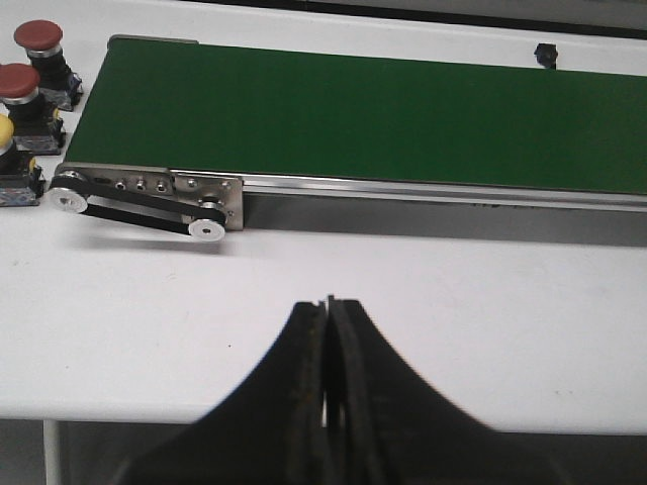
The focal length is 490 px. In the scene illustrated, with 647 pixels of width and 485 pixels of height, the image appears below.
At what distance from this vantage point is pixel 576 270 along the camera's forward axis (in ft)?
1.396

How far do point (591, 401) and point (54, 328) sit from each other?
388 mm

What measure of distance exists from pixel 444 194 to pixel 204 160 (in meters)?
0.184

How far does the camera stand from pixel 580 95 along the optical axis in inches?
17.80

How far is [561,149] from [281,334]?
0.377 metres

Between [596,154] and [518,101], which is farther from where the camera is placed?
[518,101]

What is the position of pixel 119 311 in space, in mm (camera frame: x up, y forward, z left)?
(-68, 367, 151)

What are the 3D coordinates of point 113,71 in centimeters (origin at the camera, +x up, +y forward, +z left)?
(12.4, 41.8, 17.6)

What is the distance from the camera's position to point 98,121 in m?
0.383

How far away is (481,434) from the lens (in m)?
0.065

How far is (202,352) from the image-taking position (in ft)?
1.166

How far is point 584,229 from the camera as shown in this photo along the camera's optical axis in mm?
452

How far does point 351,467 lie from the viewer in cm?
7.8

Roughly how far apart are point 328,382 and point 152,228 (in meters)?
0.337

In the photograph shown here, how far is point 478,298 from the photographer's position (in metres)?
0.401

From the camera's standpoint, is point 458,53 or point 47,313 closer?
point 47,313

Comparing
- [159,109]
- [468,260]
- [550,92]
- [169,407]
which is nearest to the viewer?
[169,407]

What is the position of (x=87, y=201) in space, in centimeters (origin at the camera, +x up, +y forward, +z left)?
(1.3, 35.3, 16.8)

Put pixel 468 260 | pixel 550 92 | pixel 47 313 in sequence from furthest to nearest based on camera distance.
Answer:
1. pixel 550 92
2. pixel 468 260
3. pixel 47 313

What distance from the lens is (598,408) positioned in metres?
0.357

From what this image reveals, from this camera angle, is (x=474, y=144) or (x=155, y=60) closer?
(x=474, y=144)

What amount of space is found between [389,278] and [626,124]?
248 millimetres
